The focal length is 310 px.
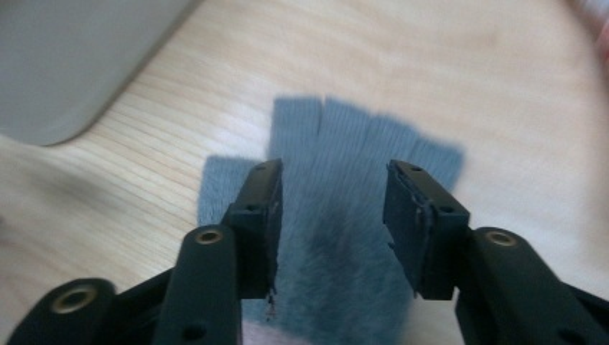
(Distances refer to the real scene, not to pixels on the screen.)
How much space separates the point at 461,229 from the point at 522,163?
103 mm

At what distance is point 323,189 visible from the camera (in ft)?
0.433

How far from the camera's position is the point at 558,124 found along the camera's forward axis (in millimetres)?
153

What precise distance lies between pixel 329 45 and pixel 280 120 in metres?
0.060

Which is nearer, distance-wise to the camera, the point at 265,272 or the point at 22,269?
the point at 265,272

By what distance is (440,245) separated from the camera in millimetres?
72

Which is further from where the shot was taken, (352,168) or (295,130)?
(295,130)

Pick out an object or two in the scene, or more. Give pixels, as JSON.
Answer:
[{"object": "pink cuff", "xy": [265, 335]}]

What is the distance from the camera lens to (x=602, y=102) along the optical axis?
15.5 cm

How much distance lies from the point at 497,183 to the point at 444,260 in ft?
0.301

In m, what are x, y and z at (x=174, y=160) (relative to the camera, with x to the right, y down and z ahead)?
(-0.067, -0.006, 0.162)

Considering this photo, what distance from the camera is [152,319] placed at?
59mm

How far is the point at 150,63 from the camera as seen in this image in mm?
191

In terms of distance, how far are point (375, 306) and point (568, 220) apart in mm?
92

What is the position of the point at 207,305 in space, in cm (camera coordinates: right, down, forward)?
(-1.5, 2.1, 5.0)

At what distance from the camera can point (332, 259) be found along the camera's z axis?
132 millimetres

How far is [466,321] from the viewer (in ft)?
0.213

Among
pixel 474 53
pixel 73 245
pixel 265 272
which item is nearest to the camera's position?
pixel 265 272
